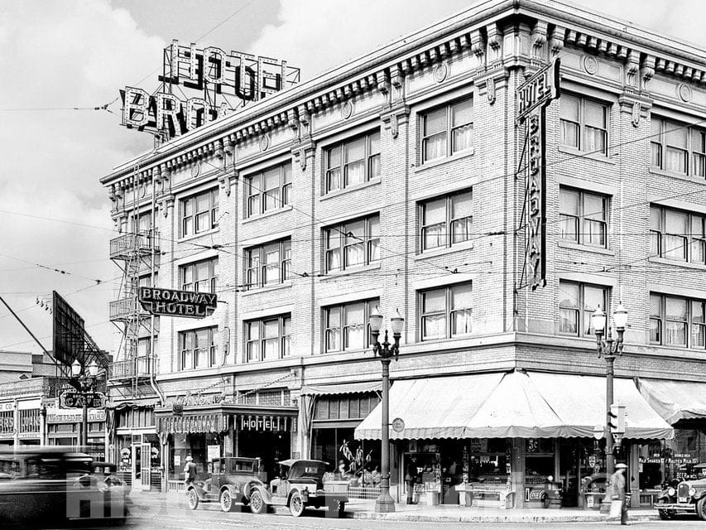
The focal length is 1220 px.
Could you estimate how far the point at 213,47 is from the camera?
21876 mm

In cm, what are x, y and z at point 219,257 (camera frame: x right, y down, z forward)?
(-346, -20, 3152)

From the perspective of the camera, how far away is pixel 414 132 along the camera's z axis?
29748 mm

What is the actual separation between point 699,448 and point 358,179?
10.6 metres

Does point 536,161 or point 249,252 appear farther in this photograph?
point 249,252

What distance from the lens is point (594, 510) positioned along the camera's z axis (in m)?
26.5

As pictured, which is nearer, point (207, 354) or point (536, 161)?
point (536, 161)

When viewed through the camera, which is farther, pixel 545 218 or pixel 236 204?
pixel 236 204

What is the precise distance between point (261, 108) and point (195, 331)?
22.2 feet

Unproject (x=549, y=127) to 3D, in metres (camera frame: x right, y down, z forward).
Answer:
(4.48, -3.13, 27.68)

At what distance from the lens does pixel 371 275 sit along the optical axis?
30520mm

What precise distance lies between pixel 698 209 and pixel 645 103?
2.77 m

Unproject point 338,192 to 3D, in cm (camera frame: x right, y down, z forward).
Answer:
(-38, -185, 3109)

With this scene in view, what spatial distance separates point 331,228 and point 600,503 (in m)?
9.70

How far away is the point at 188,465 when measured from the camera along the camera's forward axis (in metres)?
29.4

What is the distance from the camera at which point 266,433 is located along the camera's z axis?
110 ft

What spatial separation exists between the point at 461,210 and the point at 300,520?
857 centimetres

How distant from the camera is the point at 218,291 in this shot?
32256 mm

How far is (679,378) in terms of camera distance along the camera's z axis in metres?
27.9

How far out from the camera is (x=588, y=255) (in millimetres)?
27977

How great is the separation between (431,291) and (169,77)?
29.5 feet
